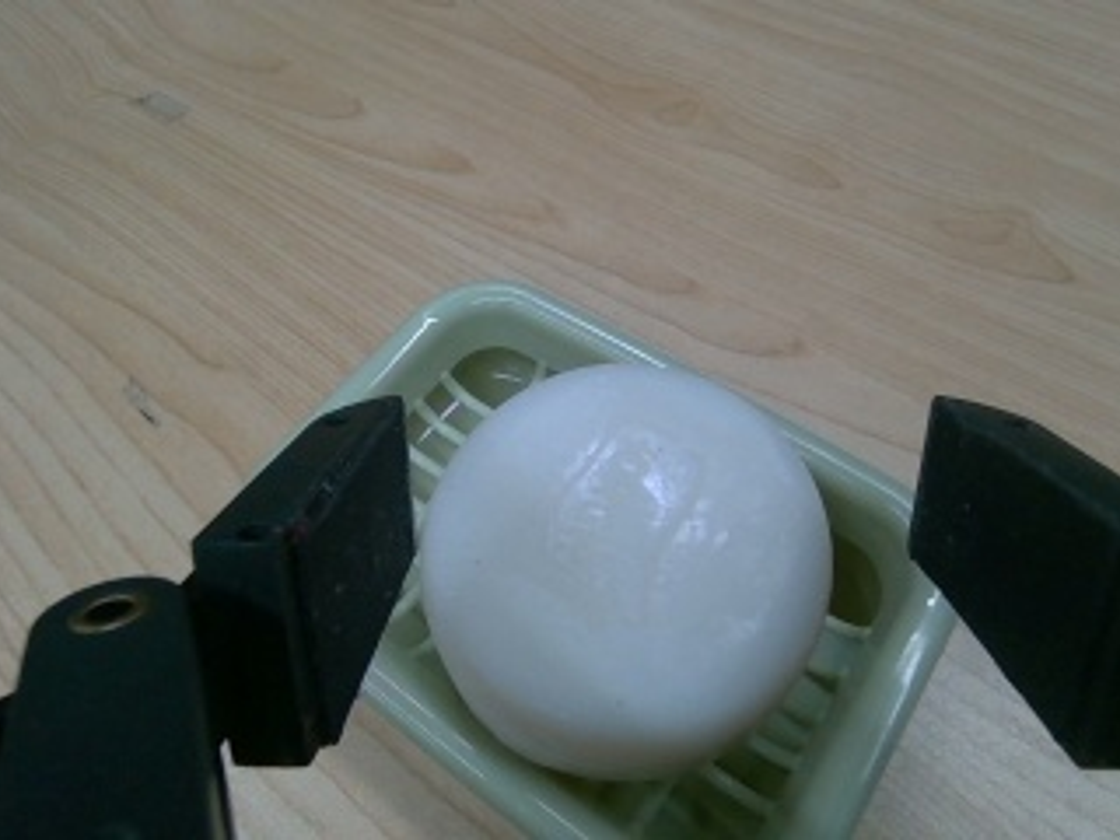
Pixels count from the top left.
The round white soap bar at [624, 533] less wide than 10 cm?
Yes.

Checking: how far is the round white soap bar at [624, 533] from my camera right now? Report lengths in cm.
Somewhere near 11.6 cm.

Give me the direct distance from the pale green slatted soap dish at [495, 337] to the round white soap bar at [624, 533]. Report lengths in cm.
The distance is about 6.9 cm.

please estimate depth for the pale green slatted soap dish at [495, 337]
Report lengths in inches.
The pale green slatted soap dish at [495, 337] sits about 6.7 in away.

